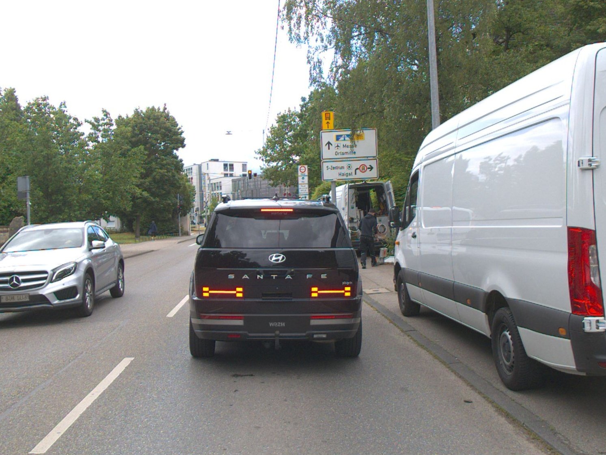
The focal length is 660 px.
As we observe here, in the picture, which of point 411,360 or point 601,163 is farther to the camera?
point 411,360

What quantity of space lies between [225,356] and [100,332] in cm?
324

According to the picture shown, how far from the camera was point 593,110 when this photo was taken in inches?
178

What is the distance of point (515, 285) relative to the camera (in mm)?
5628

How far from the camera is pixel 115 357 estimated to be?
23.5 ft

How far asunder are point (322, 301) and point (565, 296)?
2.39 metres

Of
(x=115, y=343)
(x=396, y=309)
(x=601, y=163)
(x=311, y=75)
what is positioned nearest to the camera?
(x=601, y=163)

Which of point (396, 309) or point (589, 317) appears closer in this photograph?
point (589, 317)

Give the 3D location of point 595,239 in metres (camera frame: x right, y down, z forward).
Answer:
(1.95, 0.08, 4.46)

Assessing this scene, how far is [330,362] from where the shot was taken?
22.5 ft

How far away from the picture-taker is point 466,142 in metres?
7.09

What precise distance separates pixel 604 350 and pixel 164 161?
56162mm

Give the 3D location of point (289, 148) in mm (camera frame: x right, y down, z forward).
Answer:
(-1358, -7225, 63292)

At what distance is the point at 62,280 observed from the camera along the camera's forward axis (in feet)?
34.1

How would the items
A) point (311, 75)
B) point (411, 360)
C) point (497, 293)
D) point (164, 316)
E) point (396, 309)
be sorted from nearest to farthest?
point (497, 293)
point (411, 360)
point (164, 316)
point (396, 309)
point (311, 75)

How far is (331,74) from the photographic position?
25.7m

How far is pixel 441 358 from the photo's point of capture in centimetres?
732

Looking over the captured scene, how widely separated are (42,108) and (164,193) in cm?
2810

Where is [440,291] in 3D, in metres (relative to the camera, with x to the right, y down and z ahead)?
(1.67, 0.75, 8.07)

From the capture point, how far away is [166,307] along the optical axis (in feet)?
37.2

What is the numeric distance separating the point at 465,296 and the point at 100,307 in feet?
21.8

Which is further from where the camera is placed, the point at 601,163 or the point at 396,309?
the point at 396,309

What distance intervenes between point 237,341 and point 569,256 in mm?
3743
